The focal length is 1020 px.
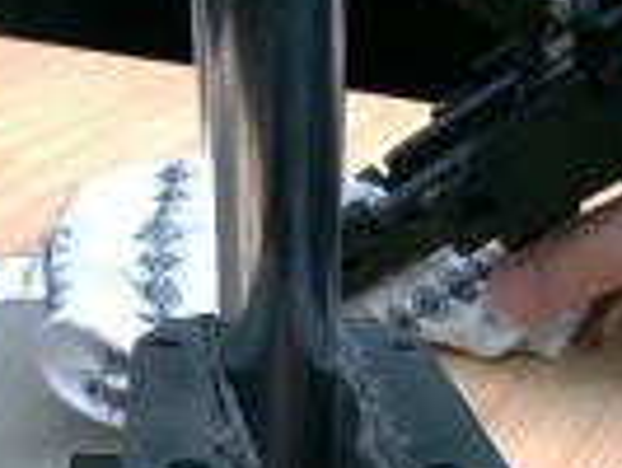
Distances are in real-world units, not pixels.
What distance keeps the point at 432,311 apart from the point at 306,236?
0.773 ft

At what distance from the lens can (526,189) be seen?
28.1 cm

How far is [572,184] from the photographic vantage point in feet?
0.912

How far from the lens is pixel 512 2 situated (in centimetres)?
27.3

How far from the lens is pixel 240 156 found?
0.087m

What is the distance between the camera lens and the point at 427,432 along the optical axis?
0.086 metres

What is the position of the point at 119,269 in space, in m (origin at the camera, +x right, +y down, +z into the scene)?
(-0.055, 0.010, 0.288)

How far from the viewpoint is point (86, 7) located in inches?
59.66

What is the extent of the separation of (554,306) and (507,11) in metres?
0.084

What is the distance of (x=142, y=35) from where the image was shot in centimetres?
159.0

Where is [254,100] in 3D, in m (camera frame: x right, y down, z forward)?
(-0.005, -0.011, 0.086)

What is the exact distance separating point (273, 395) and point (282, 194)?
0.019 m

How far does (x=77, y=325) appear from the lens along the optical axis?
0.274m

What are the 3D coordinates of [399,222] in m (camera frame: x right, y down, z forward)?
(0.024, -0.003, 0.302)

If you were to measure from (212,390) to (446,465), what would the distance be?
2.3 centimetres

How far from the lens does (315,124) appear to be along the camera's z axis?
8.7 cm

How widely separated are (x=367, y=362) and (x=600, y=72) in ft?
0.597
